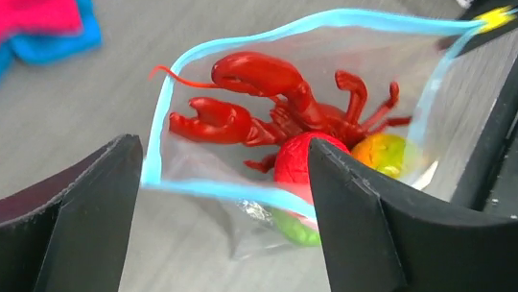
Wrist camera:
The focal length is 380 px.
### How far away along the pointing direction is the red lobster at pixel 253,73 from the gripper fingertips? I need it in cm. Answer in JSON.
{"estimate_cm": 9.6}

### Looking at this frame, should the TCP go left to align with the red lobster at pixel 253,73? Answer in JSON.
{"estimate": false}

